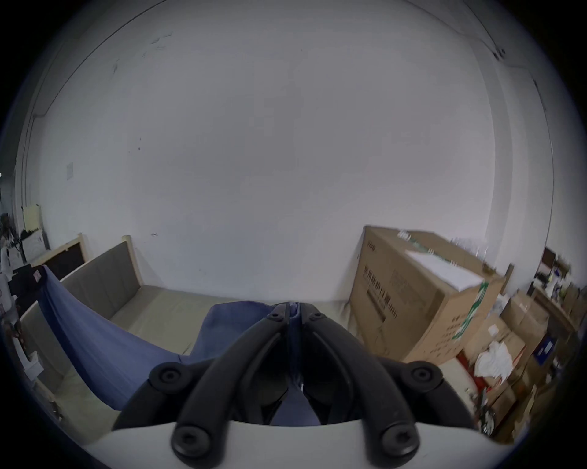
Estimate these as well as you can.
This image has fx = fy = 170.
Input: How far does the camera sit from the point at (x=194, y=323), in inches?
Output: Roughly 29.4 inches.
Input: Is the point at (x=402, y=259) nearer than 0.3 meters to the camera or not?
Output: No.
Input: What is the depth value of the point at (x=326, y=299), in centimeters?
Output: It's about 104.2 centimeters away.
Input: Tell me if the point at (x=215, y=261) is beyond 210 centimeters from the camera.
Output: No.
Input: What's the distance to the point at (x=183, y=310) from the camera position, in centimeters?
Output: Close to 81.5 centimeters.
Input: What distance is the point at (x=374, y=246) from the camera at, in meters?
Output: Depth: 0.784 meters.
